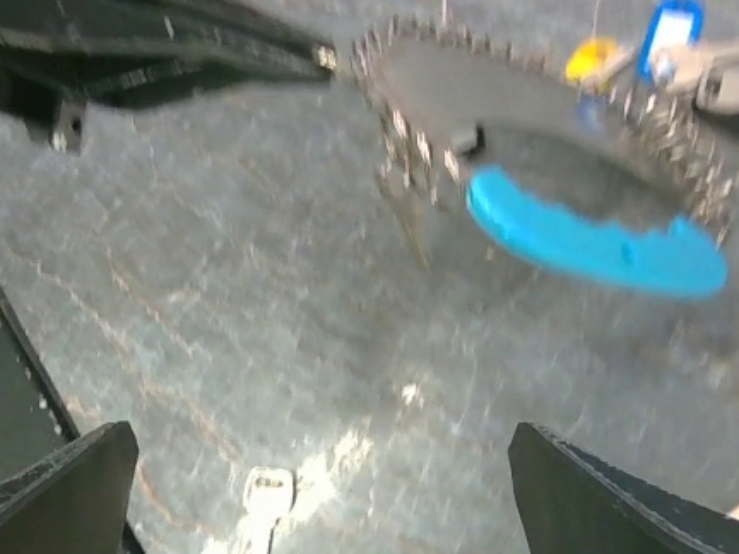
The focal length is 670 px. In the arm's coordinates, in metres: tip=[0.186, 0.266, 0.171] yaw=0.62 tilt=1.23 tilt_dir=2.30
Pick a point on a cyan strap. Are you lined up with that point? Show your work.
Cyan strap: pixel (673, 260)
Where the gripper would land if lowered vertically: (432, 506)
Offset right in the image ≈ 0.097 m
Offset up in the image ≈ 0.073 m
Image right, in the arm's axes = (cos(yaw), sin(yaw)) = (cos(0.62), sin(0.62)) = (0.814, 0.581)
Image up, in the arm's axes = (-sin(yaw), cos(yaw)) = (-0.581, 0.814)
Move = offset right * image right + offset up * image up = 0.097 * (0.814, 0.581) + 0.073 * (-0.581, 0.814) = (0.037, 0.116) m
New position = tip + move = (0.186, 0.266) + (0.037, 0.116) = (0.223, 0.382) m
Distance to move = sqrt(0.037^2 + 0.116^2) = 0.122 m
Lined up (within 0.02 m)? 0.122 >= 0.02, so no
